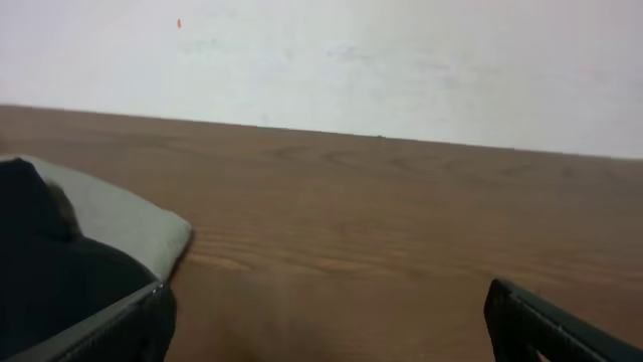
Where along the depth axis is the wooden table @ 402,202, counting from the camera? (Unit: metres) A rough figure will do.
0.45 m

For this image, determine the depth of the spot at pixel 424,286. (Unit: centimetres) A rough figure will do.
32 cm

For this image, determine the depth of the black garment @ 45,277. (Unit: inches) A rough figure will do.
7 in

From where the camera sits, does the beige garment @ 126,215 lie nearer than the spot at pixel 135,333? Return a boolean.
false

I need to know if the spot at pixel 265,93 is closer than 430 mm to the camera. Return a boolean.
false

